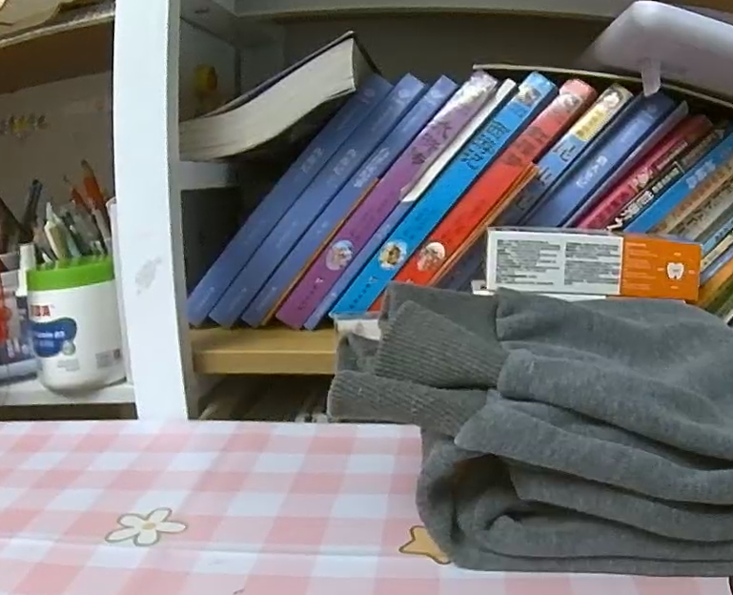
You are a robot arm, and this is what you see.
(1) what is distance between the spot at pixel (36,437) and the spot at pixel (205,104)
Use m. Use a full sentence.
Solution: A string stretched from the spot at pixel (36,437) to the spot at pixel (205,104) would measure 0.309 m.
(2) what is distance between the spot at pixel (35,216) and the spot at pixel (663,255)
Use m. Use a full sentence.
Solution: A string stretched from the spot at pixel (35,216) to the spot at pixel (663,255) would measure 0.593 m.
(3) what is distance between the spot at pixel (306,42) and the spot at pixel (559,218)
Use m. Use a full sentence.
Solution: A string stretched from the spot at pixel (306,42) to the spot at pixel (559,218) would measure 0.312 m.
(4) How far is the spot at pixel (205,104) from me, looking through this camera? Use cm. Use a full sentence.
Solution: Relative to the camera, the spot at pixel (205,104) sits at a depth of 59.7 cm.
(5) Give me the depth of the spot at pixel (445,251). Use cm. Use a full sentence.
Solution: From where the picture was taken, the spot at pixel (445,251) is about 52.0 cm away.
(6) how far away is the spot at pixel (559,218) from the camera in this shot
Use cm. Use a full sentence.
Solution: The spot at pixel (559,218) is at a depth of 50.9 cm.
